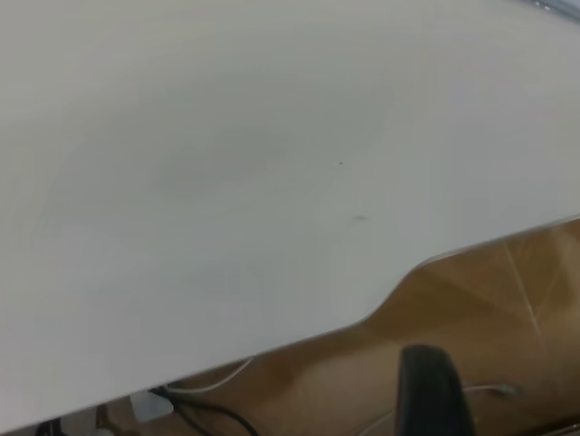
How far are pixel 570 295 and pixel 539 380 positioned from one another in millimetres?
153

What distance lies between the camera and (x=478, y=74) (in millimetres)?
469

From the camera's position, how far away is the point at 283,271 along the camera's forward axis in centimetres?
44.0

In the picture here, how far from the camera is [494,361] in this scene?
1171mm

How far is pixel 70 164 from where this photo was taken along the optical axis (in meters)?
0.454

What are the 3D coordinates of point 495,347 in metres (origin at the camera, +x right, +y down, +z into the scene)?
(0.327, 0.207, 1.179)

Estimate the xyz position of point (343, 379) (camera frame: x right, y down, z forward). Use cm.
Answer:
(7.8, 23.3, 106.9)

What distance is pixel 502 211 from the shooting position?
0.449m

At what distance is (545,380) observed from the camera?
1159 mm

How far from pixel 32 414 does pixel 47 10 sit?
0.814 ft

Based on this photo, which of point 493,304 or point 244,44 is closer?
point 244,44

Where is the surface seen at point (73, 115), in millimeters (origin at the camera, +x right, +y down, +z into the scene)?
(-133, -63, 461)

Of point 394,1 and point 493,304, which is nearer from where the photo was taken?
point 394,1

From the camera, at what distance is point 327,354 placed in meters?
1.077

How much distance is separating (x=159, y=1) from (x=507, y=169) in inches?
9.57

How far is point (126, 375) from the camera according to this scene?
42.6 centimetres

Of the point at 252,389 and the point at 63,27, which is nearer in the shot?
the point at 63,27

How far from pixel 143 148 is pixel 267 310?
125mm

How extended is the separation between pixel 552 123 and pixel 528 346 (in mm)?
795

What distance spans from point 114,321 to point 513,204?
0.248 m

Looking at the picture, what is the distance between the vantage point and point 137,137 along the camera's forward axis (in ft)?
1.505
